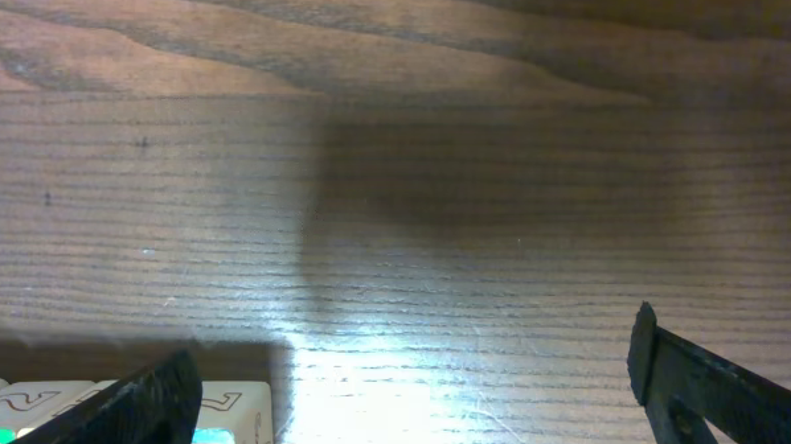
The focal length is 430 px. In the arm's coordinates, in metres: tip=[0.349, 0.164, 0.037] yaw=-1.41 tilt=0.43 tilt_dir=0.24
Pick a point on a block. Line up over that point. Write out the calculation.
Block: pixel (19, 403)
Where the gripper would land: (409, 327)
Gap right in the image ~ -0.117 m
Gap up in the image ~ -0.020 m
Image right, in the arm's axes = (cos(yaw), sin(yaw)) = (cos(-1.41), sin(-1.41)) = (0.160, -0.987)
Image up, in the arm's axes = (-sin(yaw), cos(yaw)) = (0.987, 0.160)
Move = gap right * image right + gap up * image up = -0.117 * (0.160, -0.987) + (-0.020) * (0.987, 0.160) = (-0.038, 0.112) m
New position = tip + move = (0.349, 0.164) + (-0.038, 0.112) = (0.311, 0.276) m
Distance to move = sqrt((-0.038)**2 + 0.112**2) = 0.118 m
Lined up before the move (within 0.02 m)? 0.118 >= 0.02, so no
